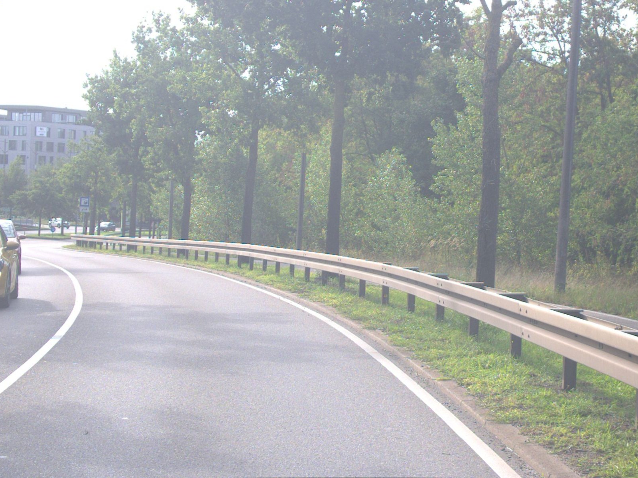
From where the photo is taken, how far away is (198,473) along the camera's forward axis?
8316 millimetres

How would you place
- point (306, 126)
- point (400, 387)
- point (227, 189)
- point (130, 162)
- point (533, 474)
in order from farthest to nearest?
point (227, 189)
point (130, 162)
point (306, 126)
point (400, 387)
point (533, 474)

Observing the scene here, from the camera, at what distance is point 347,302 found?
2150cm

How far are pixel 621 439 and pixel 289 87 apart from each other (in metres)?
33.5

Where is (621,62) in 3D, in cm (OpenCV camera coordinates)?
(1017, -592, 4585)

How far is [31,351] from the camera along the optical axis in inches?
605

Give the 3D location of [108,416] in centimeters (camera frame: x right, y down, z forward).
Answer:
(-160, 133, 1039)

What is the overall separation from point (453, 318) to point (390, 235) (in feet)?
108

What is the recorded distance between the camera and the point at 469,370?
1229 centimetres

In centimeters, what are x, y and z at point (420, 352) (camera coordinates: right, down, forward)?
(106, 118, 1429)

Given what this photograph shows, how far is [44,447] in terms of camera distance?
9074 mm

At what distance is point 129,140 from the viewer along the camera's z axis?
63.9 m

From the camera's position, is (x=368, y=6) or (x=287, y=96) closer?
(x=368, y=6)

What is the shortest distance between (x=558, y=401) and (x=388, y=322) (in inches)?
292

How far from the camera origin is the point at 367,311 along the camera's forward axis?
19631mm

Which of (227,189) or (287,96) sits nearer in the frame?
(287,96)

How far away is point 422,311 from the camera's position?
1891 cm

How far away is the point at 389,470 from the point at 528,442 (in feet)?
3.60

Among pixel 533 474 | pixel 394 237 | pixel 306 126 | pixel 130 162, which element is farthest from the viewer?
pixel 130 162

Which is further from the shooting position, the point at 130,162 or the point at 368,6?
the point at 130,162

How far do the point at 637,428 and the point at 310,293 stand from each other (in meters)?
15.4

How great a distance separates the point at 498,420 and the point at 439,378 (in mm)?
2487

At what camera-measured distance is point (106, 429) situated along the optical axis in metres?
9.87
